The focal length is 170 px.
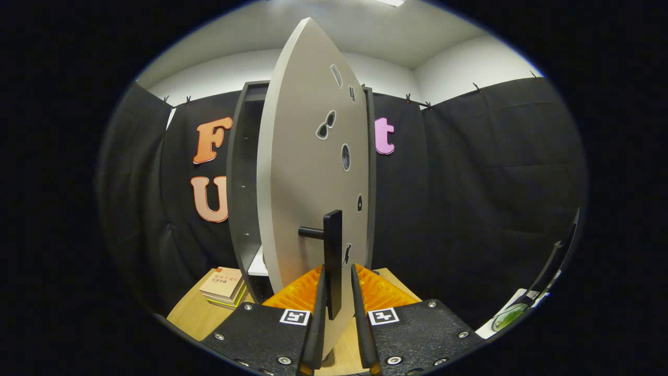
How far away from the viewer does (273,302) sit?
0.265 feet

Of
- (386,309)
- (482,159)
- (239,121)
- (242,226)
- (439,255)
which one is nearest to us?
(386,309)

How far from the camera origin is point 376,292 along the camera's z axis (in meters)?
0.094

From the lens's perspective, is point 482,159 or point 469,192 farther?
point 469,192

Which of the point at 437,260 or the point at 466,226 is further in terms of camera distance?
the point at 437,260

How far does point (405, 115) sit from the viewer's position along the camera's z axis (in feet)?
3.475

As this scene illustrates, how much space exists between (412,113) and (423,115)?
0.424ft

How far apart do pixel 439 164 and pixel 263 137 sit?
1199mm

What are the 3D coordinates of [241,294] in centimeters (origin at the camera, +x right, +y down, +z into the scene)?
(-41.2, 48.8, 52.0)

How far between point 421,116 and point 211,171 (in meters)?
1.479

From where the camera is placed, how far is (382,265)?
3.498ft

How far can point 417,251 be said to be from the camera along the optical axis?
1103 mm

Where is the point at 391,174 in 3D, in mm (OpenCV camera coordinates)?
(340, -153, 1055)

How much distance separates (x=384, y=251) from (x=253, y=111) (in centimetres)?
112.9

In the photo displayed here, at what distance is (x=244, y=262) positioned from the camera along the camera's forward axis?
374 millimetres

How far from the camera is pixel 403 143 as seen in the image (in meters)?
1.062

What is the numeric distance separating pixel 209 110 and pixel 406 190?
140.1 cm

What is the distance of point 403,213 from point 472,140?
0.717 metres

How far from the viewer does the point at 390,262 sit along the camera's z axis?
3.523 ft

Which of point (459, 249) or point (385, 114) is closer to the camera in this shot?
point (459, 249)

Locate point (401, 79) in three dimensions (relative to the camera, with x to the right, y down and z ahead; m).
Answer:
(0.553, -1.162, 1.095)

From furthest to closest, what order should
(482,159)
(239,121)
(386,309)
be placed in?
(482,159)
(239,121)
(386,309)

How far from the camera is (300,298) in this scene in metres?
0.091
